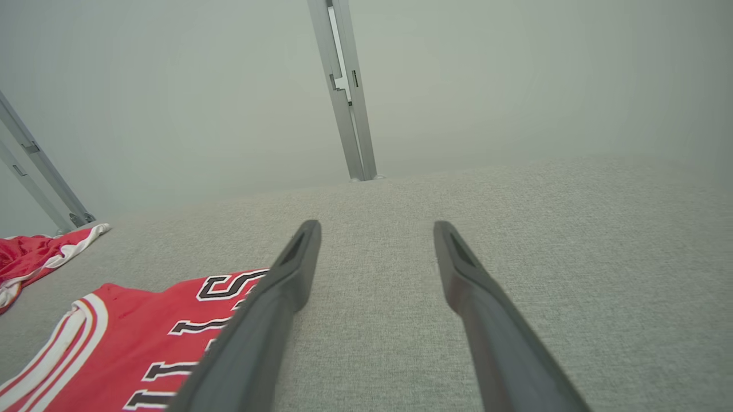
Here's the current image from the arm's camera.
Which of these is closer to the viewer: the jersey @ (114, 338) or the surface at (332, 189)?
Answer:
jersey @ (114, 338)
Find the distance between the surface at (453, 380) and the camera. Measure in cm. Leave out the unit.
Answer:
17.4
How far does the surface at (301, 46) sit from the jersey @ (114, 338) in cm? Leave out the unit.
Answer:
61.9
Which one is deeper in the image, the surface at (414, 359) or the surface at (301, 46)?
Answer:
surface at (301, 46)
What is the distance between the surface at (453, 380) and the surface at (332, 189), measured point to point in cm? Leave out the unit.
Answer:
31.8
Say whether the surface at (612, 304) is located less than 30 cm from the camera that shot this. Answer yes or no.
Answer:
yes
